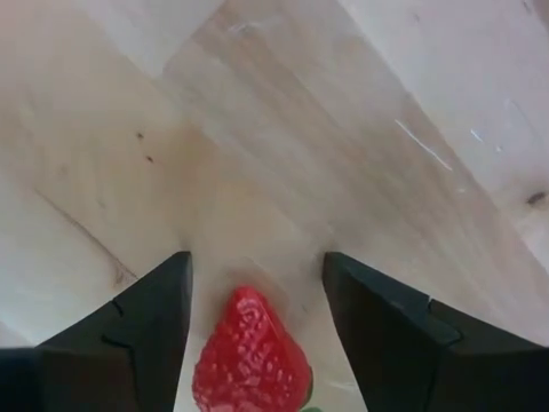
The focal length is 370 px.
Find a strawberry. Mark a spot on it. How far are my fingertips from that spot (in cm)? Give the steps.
Where the fingertips would meet: at (269, 267), depth ≈ 10.9 cm
Strawberry: at (251, 364), depth ≈ 9.5 cm
Forward = object depth - fingertip depth = 9.5 - 10.9 = -1.4 cm
Right of the fingertips ≈ -0.6 cm
Down from the fingertips ≈ 2.2 cm
Straight-line distance = √(forward² + right² + down²) = √((-1.4)² + (-0.6)² + 2.2²) = 2.7 cm
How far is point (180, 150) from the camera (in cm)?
9.4
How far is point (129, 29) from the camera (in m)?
0.083
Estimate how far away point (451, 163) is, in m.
0.095
